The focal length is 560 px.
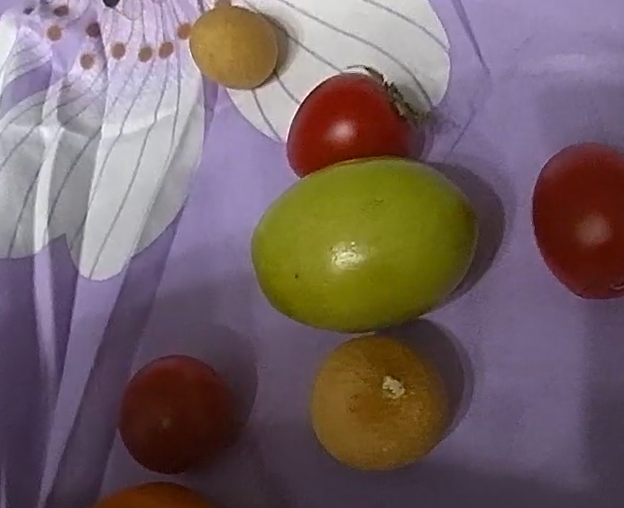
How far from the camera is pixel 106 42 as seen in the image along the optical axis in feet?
0.605

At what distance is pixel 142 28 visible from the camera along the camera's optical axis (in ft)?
0.591

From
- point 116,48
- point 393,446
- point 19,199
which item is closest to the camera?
point 393,446

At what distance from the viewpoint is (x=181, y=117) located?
16.9 centimetres

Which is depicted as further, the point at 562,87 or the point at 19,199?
the point at 19,199

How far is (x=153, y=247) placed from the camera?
0.518 feet

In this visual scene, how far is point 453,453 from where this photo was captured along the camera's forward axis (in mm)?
106

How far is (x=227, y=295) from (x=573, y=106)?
10.1 cm

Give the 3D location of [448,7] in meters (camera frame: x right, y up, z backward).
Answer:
(0.042, 0.070, -0.143)

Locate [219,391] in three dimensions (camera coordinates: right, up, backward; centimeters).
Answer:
(-2.1, -3.1, -12.0)

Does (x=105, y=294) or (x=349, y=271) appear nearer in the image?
(x=349, y=271)

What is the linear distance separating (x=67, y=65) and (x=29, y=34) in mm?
22

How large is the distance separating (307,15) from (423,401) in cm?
12.1

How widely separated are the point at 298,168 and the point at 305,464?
0.067 metres

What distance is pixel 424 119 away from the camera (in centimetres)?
13.7

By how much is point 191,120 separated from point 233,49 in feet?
0.096

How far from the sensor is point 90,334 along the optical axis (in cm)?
15.3

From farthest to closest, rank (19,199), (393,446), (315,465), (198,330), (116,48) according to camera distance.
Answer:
(116,48), (19,199), (198,330), (315,465), (393,446)

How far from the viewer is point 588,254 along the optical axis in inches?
3.66

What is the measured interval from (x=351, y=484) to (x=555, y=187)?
0.074m

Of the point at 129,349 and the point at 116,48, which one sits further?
the point at 116,48

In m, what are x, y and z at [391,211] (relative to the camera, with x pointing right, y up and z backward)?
(0.014, 0.008, -0.099)

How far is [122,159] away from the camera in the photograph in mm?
173
